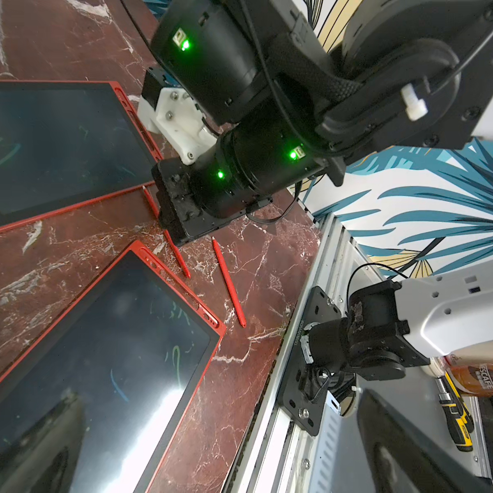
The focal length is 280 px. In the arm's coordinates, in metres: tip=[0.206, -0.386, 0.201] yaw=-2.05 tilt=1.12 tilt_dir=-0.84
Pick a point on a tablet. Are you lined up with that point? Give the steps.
Tablet: at (28, 149)
Spot straight below the gripper: (85, 411)
Error right in the image ≈ -0.104 m
Error up in the image ≈ 0.209 m
Image right, in the arm's axes = (cos(yaw), sin(yaw)) = (cos(-2.05), sin(-2.05)) = (-0.461, -0.887)
Image up, in the arm's axes = (-sin(yaw), cos(yaw)) = (0.887, -0.461)
Move = error right · image right + error up · image up = -0.104 · (-0.461, -0.887) + 0.209 · (0.887, -0.461) = (0.233, -0.004) m
New position = tip + move = (0.206, -0.386) + (0.233, -0.004) = (0.439, -0.390) m
Length of the move = √(0.233² + (-0.004)²) = 0.233 m
Lined up (within 0.02 m)? 0.233 ≥ 0.02, so no
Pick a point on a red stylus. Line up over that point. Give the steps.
Red stylus: at (220, 257)
Spot straight below the gripper: (85, 411)
Error right in the image ≈ 0.129 m
Error up in the image ≈ 0.170 m
Image right, in the arm's axes = (cos(yaw), sin(yaw)) = (cos(-2.05), sin(-2.05)) = (-0.461, -0.887)
Image up, in the arm's axes = (-sin(yaw), cos(yaw)) = (0.887, -0.461)
Move = error right · image right + error up · image up = 0.129 · (-0.461, -0.887) + 0.170 · (0.887, -0.461) = (0.091, -0.193) m
New position = tip + move = (0.206, -0.386) + (0.091, -0.193) = (0.297, -0.579) m
Length of the move = √(0.091² + (-0.193)²) = 0.213 m
Lined up before moving (within 0.02 m)? 0.213 ≥ 0.02, so no
